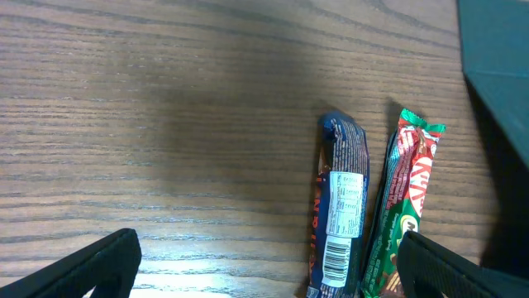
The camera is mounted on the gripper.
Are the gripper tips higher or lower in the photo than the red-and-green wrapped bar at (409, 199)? lower
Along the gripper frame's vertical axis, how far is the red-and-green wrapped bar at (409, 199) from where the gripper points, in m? 0.038 m down
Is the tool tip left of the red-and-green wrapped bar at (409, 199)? yes
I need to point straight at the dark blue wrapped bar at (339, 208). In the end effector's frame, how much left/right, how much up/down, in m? 0.048 m right / 0.038 m down
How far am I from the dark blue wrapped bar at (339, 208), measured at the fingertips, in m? 0.091 m
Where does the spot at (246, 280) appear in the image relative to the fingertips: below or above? below
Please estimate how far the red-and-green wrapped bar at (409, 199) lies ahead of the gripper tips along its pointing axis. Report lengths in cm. 7.8 cm
